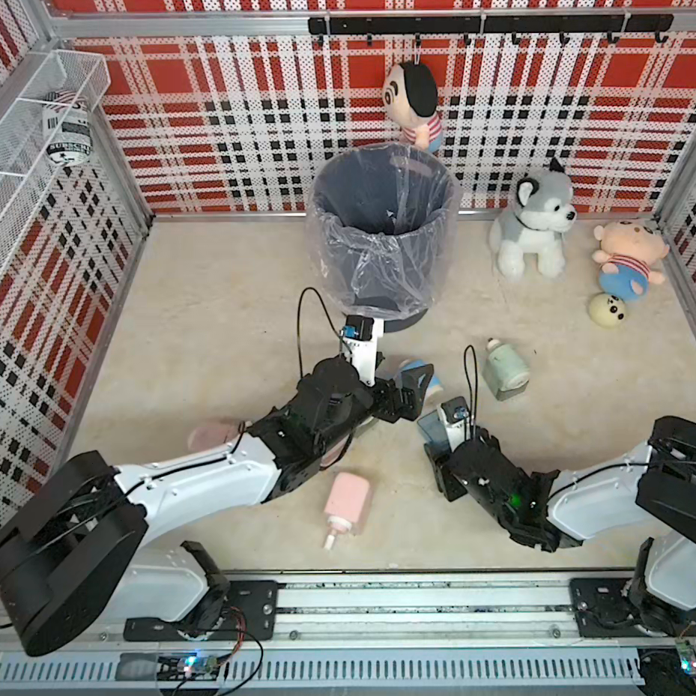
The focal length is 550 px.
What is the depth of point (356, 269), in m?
0.854
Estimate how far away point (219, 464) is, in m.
0.552
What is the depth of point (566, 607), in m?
0.761
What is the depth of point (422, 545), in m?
0.806
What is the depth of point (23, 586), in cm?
42.4
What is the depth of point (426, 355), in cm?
101.8
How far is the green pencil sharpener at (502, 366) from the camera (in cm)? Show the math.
Edge pixels: (489, 338), (516, 393)
Real span ~ 10.1 cm
Span in the image = sqrt((516 - 489)**2 + (393 - 338)**2) = 61 px
Depth = focal length * real span / span in the image = 550 * 10.1 / 61 = 91.1 cm
